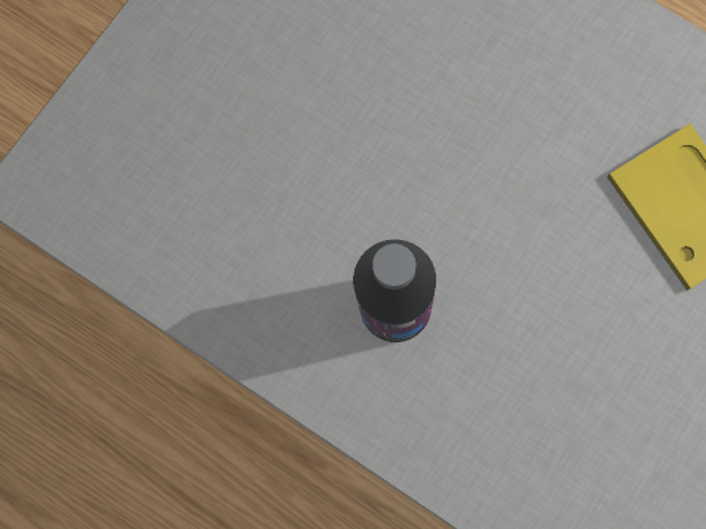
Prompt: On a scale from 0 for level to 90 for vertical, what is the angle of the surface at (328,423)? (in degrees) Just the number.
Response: 0

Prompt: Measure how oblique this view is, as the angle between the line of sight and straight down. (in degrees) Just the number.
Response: 14

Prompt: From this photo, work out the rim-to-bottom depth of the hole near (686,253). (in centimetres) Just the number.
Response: 0.6

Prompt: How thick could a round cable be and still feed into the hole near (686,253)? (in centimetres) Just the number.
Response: 1.4

